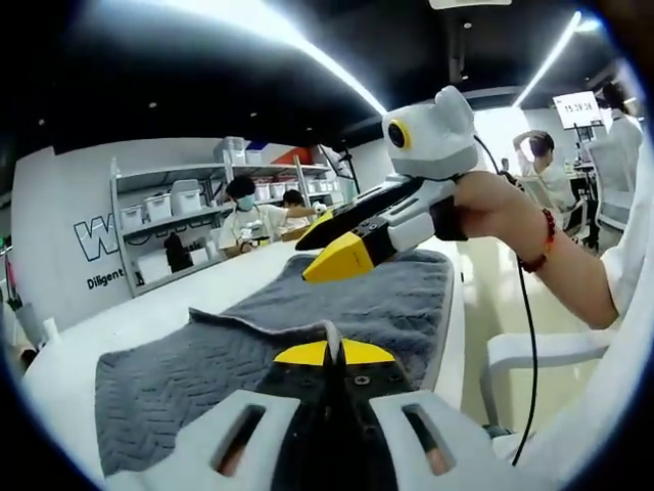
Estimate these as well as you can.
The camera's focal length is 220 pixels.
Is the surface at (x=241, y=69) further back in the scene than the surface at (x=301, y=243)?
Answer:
Yes.
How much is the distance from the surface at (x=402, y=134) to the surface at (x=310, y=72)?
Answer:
3094 mm.
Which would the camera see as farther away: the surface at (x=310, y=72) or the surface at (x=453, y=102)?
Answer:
The surface at (x=310, y=72).
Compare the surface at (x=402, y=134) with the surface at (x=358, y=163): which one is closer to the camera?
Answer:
The surface at (x=402, y=134).
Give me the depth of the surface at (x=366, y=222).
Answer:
156 mm.
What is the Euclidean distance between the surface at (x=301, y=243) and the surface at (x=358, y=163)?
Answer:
5863 mm.
